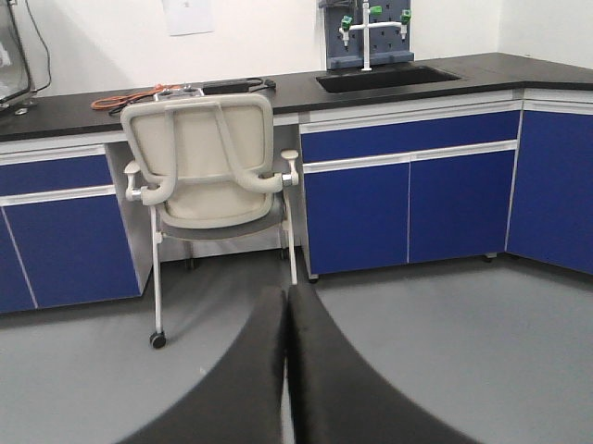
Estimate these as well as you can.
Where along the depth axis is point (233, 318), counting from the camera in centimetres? Approximately 169cm
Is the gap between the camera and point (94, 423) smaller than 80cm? No
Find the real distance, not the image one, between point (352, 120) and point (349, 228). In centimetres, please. Approximately 42cm
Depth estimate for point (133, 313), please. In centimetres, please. Approximately 178cm
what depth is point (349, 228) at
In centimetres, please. Approximately 173cm
